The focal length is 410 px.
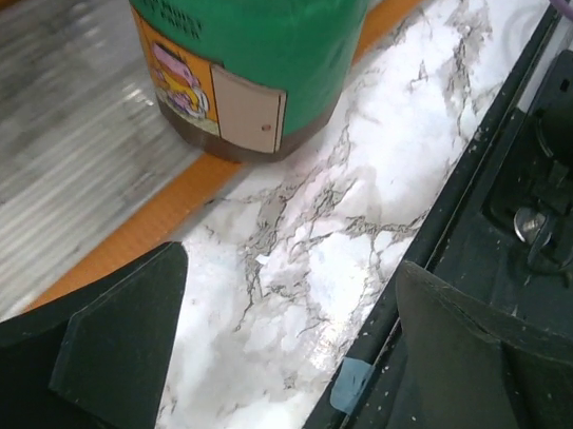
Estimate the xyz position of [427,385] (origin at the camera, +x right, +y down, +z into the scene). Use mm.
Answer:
(38, 46, 108)

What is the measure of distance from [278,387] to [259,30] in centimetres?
17.9

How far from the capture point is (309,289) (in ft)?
0.81

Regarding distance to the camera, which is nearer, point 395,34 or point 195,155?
point 195,155

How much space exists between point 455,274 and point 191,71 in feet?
0.68

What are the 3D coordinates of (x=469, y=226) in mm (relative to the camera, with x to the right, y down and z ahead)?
(129, 8, 287)

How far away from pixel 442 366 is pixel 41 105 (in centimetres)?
26.1

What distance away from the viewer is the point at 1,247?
8.67 inches

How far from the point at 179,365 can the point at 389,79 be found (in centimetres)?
24.8

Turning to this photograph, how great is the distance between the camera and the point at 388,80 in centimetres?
31.4

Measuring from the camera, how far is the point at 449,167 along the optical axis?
299mm

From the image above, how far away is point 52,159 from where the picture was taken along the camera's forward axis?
24.2cm

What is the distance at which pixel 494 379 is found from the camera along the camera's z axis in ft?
0.23

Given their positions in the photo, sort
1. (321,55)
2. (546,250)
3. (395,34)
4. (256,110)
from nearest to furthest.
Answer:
(321,55)
(256,110)
(546,250)
(395,34)

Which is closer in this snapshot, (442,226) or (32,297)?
(32,297)

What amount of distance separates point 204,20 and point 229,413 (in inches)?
7.35

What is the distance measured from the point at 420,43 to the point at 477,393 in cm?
32.0

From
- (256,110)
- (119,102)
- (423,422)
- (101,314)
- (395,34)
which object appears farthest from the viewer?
(395,34)

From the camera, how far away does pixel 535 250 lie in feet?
0.93

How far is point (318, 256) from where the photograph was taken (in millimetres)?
256

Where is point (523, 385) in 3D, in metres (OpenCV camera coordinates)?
(0.036, 0.026, 0.060)

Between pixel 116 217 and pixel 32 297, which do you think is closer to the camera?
pixel 32 297

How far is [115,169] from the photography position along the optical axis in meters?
0.25
